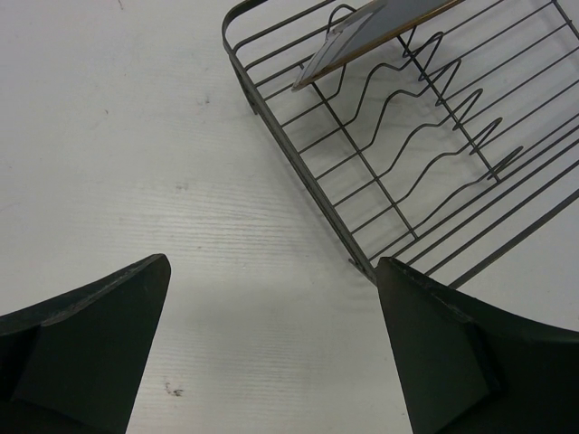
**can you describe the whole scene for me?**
a dark wire rack with wavy wire dividers sits on a pale, worn-looking surface. a flat greyish item with a brown edge is resting in the rack near the top of the view. two dark gripper fingers poke in from the bottom corners.

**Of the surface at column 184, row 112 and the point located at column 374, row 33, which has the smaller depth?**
I'd say the point located at column 374, row 33.

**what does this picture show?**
it shows a robot gripper's view of a dark wire rack on a light surface, with something flat and grey sitting in it.

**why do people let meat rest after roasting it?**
resting helps the meat hold on to its juices when it's cut.

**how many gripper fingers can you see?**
there are two gripper fingers in view.

